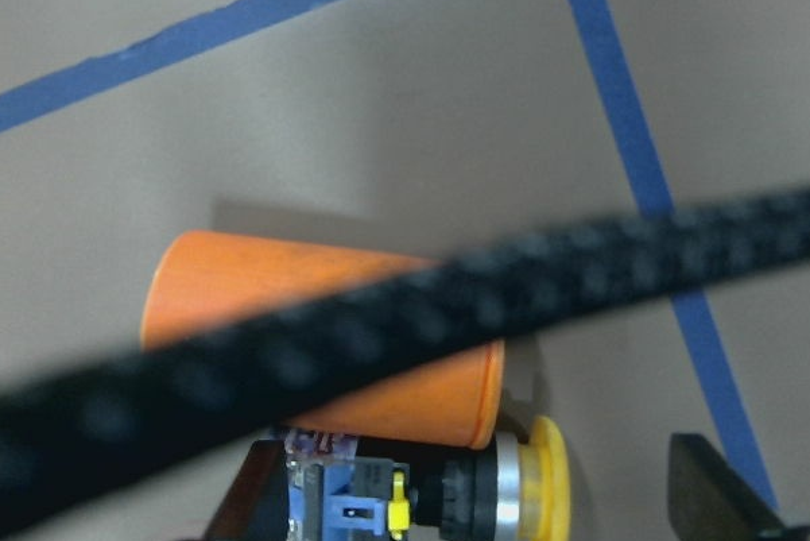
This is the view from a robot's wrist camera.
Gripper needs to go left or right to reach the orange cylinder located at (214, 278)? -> left
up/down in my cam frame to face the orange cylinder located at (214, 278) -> up
